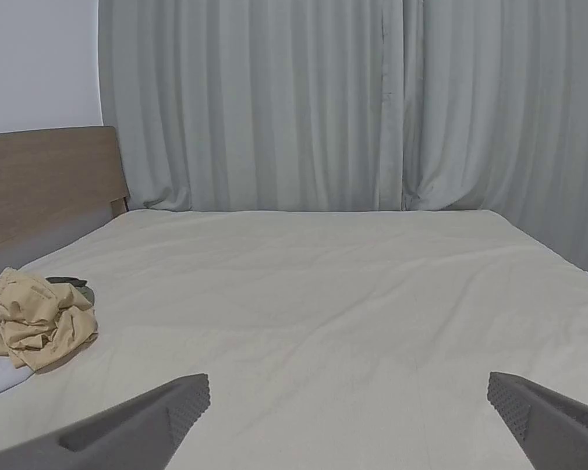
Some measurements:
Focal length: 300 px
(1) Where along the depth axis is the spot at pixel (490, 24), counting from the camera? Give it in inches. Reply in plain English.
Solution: It's 39.4 in away.
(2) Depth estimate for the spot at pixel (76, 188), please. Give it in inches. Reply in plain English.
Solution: Roughly 50.4 in from the viewpoint.
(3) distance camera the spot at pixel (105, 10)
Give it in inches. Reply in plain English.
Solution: Close to 49.8 in.
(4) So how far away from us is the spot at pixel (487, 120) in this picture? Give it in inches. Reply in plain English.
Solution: About 45.4 in.
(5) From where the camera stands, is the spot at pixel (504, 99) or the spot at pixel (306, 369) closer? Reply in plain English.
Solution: The spot at pixel (306, 369) is closest.
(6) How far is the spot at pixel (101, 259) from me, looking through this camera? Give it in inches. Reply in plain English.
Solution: It's 39.1 in away.
